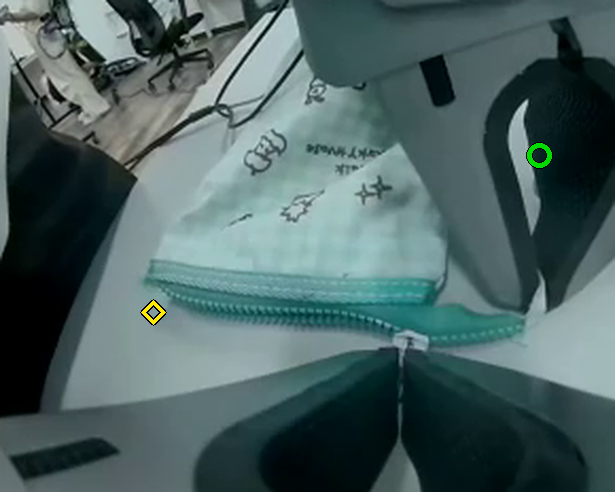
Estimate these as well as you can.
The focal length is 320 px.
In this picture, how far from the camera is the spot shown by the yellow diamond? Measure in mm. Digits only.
177
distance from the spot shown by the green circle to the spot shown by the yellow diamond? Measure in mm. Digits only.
204
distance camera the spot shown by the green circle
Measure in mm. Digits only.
103
